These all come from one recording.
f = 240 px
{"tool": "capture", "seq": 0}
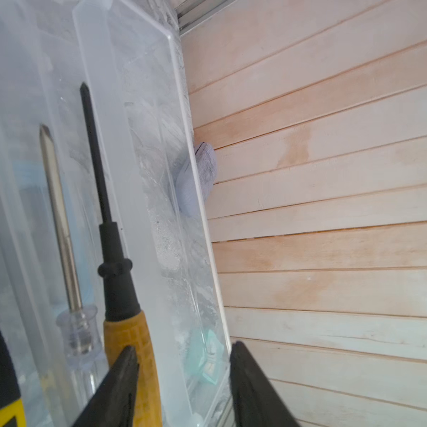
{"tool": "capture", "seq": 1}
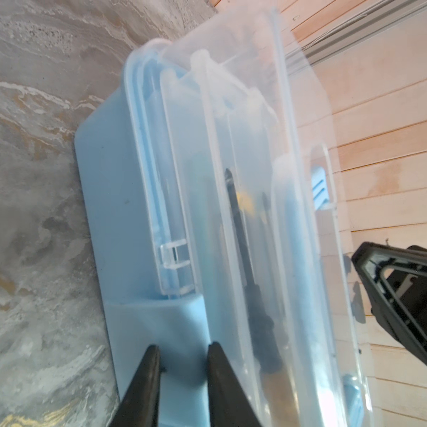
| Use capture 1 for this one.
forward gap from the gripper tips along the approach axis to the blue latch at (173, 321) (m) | 0.008 |
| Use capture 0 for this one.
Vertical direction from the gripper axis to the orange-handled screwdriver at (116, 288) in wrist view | up |
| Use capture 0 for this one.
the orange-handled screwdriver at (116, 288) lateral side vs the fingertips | left |
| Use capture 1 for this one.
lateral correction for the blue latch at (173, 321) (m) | left: 0.003 |
